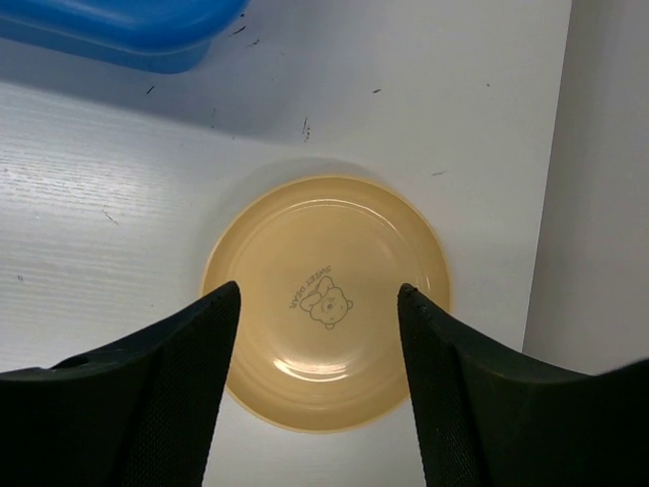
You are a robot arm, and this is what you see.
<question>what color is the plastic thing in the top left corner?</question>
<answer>bright blue</answer>
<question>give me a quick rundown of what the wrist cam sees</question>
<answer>A round yellow-tan plate with a small bear drawing in the middle sits on a white, scuffed surface. Part of a blue plastic object shows at the top left. Two black gripper fingers come in from the bottom corners, overlapping the plate in view.</answer>
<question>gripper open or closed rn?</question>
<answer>It's open, with a clear gap between the two fingers.</answer>
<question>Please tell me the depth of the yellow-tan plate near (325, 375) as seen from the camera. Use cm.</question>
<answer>32.5 centimeters.</answer>
